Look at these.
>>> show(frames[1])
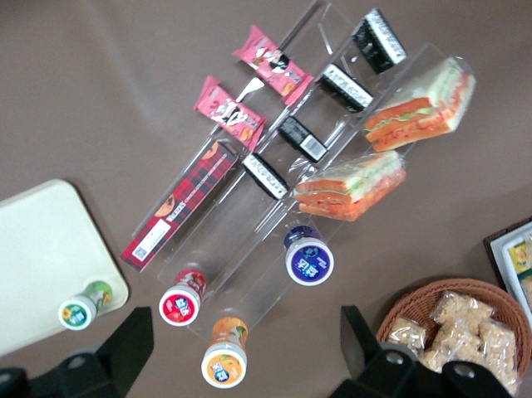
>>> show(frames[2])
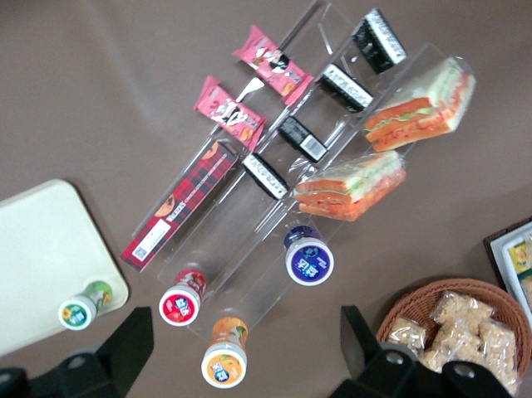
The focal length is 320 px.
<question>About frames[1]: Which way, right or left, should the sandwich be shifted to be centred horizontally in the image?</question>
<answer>left</answer>
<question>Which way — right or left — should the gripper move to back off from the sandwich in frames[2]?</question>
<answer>left</answer>
